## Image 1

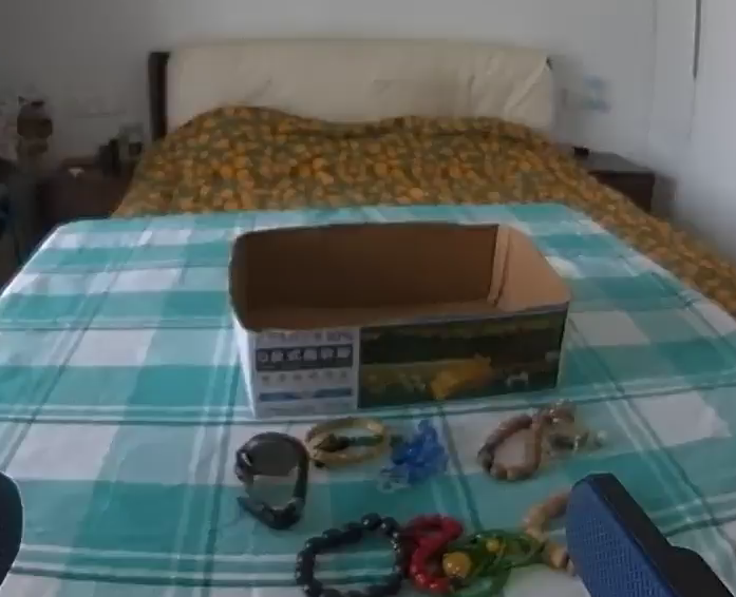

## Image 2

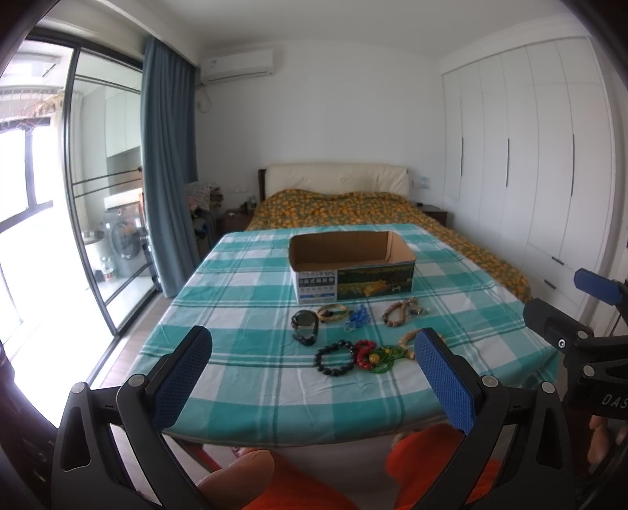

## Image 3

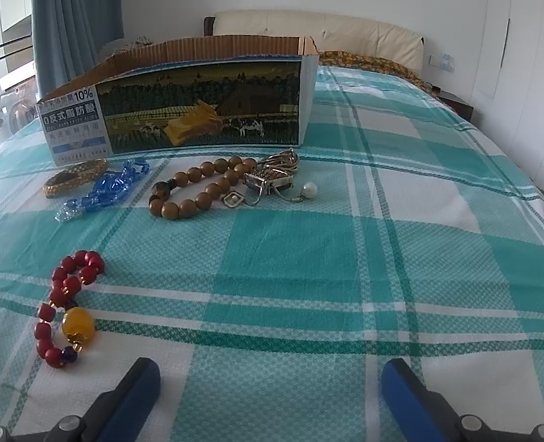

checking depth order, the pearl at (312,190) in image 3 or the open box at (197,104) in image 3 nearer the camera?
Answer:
The pearl is nearer the lens.
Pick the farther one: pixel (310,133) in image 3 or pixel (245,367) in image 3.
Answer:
Pixel (310,133) in image 3, by depth.
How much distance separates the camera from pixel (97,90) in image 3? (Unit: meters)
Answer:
Approximately 0.2 meters.
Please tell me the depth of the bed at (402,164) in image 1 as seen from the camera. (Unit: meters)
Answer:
2.4 meters from the camera.
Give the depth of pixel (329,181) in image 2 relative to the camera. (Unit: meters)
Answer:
It's 2.5 meters away.
